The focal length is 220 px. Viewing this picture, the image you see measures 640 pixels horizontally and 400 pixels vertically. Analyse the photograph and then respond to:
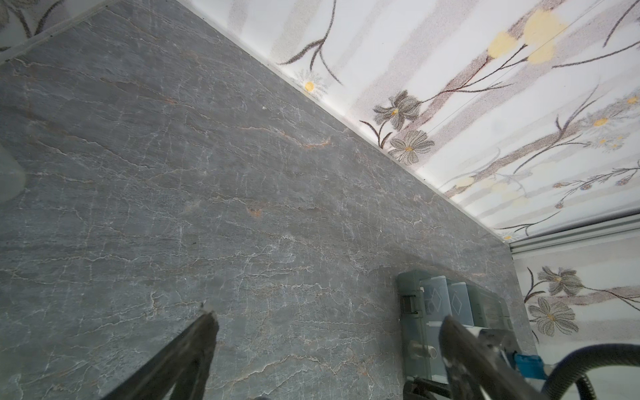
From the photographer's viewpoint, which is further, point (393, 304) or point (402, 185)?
point (402, 185)

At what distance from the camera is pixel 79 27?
0.879ft

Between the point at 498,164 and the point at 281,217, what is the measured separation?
0.567m

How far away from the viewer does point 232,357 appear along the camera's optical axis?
233 mm

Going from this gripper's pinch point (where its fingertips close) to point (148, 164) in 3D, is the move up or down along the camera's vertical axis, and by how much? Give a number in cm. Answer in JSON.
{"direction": "up", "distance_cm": 8.6}

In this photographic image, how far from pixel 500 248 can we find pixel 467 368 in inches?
32.02

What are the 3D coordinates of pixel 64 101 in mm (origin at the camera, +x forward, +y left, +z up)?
(234, 273, 94)

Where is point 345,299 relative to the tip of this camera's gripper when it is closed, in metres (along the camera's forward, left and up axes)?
(0.236, -0.030, -0.091)

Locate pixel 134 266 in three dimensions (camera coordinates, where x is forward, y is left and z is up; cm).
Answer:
(21.7, 18.6, -6.2)

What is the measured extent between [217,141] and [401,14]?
352 mm

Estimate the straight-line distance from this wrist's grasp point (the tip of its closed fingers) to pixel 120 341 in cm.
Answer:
21.5

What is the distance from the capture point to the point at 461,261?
54.7 cm

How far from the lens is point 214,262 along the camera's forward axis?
0.256 m

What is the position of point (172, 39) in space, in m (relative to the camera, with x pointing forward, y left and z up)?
(0.332, 0.227, 0.221)

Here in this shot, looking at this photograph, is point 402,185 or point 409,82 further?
point 402,185

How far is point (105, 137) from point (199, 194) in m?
0.107

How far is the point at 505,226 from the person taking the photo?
74.4 cm

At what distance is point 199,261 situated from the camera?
24.8 cm

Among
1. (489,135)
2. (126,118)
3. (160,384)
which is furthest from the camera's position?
(489,135)

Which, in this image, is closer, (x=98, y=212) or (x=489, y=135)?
(x=98, y=212)

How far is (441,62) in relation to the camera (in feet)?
1.356

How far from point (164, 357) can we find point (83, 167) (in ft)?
0.837

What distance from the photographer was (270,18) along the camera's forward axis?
398mm

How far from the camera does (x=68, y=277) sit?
0.192m

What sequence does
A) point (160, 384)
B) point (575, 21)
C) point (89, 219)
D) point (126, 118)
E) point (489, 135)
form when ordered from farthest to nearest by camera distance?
point (489, 135) > point (575, 21) > point (126, 118) > point (89, 219) > point (160, 384)

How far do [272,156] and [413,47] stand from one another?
1.026 feet

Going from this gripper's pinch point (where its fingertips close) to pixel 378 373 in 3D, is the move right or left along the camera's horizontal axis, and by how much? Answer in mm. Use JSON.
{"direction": "right", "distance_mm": 75}
